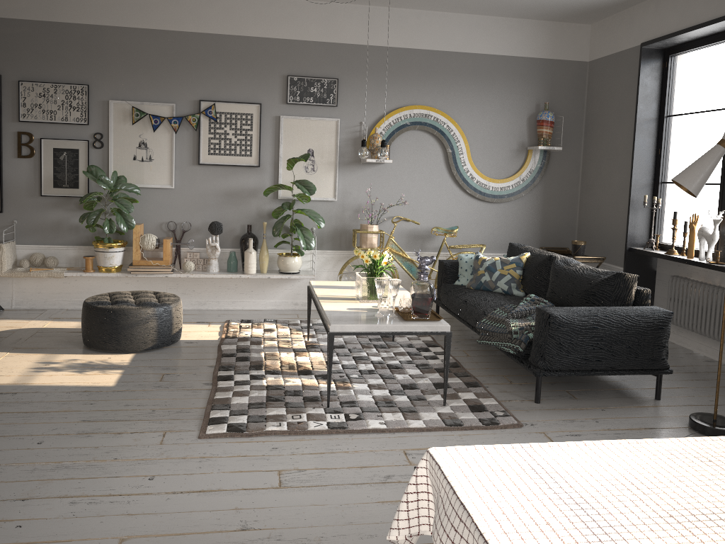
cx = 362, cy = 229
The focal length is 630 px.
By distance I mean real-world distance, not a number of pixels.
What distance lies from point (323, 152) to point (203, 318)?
194cm

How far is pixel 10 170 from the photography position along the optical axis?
5695mm

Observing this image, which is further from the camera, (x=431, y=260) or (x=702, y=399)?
(x=702, y=399)

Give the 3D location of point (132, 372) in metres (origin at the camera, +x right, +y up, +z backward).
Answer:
(-1.52, -0.95, -4.15)

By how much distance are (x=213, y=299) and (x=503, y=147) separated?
3.30 metres

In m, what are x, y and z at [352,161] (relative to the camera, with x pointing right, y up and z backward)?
(-0.10, 0.67, -6.21)

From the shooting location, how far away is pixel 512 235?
21.5 ft

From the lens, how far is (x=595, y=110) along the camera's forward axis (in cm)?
636

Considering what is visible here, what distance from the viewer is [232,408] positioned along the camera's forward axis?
3536 mm

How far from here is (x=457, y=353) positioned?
488 cm

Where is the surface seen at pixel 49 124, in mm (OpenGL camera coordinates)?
(-2858, 956, -5715)

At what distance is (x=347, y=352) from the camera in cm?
474

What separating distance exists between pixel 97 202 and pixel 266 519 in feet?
12.9

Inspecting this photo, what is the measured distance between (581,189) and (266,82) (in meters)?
3.43

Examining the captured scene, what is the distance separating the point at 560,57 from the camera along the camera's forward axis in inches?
255

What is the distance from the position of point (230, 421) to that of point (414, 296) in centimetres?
125

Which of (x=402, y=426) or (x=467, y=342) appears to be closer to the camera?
(x=402, y=426)

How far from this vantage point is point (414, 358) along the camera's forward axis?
464 centimetres

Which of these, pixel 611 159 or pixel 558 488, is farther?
pixel 611 159

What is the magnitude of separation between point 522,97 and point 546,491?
573 centimetres

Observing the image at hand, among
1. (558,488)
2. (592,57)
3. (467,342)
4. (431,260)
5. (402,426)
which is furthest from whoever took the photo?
(592,57)

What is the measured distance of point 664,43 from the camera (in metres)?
5.39

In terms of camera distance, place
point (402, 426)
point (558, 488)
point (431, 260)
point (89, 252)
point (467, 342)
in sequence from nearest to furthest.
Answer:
point (558, 488), point (402, 426), point (431, 260), point (467, 342), point (89, 252)
